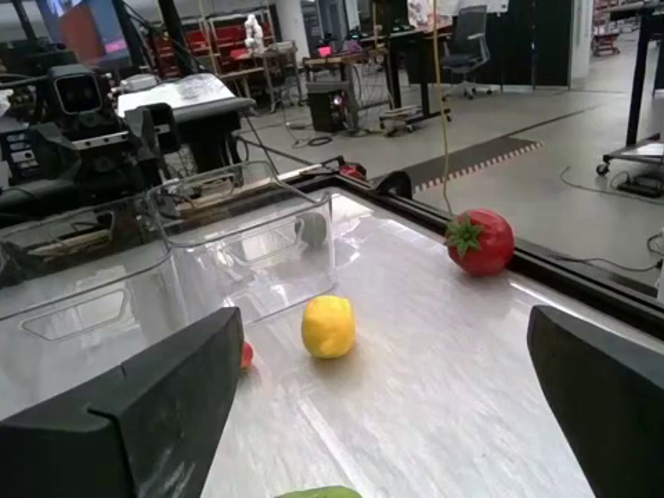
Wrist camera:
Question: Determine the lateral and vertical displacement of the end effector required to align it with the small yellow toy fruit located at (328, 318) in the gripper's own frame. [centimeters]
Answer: The alignment correction needed for the small yellow toy fruit located at (328, 318) in the end effector's frame is 2.4 cm left and 13.2 cm down.

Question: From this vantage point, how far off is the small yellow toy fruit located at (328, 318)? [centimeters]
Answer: The small yellow toy fruit located at (328, 318) has a depth from the camera of 37.8 cm.

